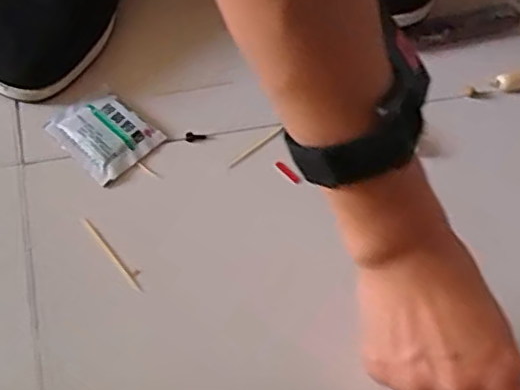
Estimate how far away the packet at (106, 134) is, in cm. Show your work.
Endpoints: (75, 103), (137, 164)
Real size ~ 6.2 cm
Size in pixels = sqrt((137 - 75)**2 + (164 - 103)**2) = 87 px
Focal length ~ 620 px
Distance from the camera = focal length * real size / size in pixels = 620 * 6.2 / 87 = 44.2 cm
